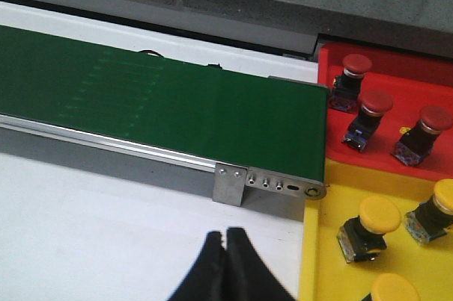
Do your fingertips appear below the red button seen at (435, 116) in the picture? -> yes
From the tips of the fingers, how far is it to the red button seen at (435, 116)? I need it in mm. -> 397 millimetres
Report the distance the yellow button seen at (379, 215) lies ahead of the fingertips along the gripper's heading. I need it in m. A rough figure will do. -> 0.20 metres
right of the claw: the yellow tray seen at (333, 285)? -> yes
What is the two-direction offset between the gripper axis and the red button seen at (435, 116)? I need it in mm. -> 237 millimetres to the right, then 33 millimetres down
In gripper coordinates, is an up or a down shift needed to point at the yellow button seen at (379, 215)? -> down
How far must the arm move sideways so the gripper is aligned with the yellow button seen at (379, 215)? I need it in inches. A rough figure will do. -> 5 inches to the right
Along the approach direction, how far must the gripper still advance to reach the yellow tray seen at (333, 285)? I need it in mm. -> 203 millimetres
